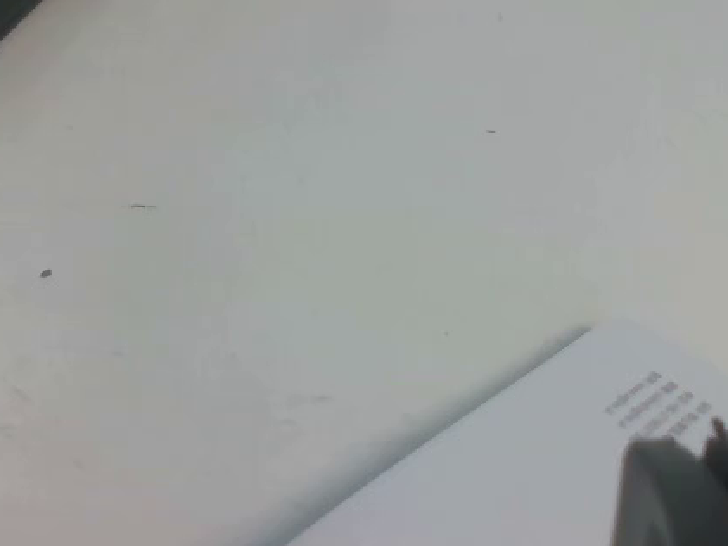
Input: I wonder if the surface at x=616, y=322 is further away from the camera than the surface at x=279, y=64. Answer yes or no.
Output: No
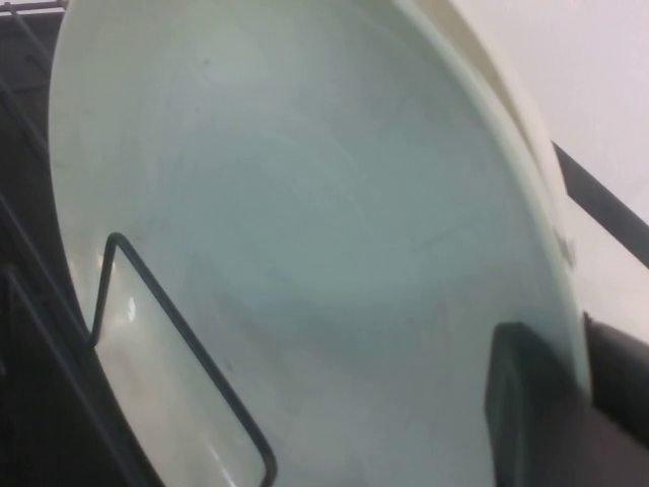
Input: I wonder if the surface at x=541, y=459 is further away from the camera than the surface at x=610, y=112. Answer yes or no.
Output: No
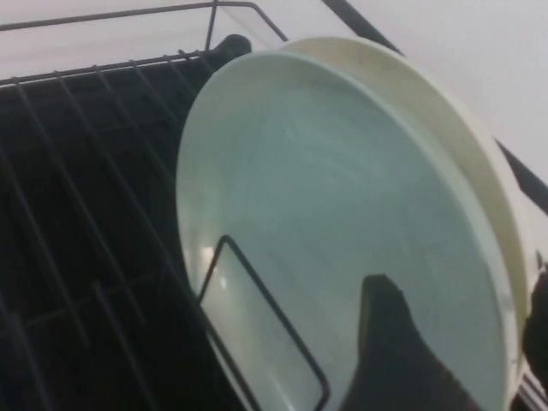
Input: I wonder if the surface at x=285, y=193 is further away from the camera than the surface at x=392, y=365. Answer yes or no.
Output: Yes
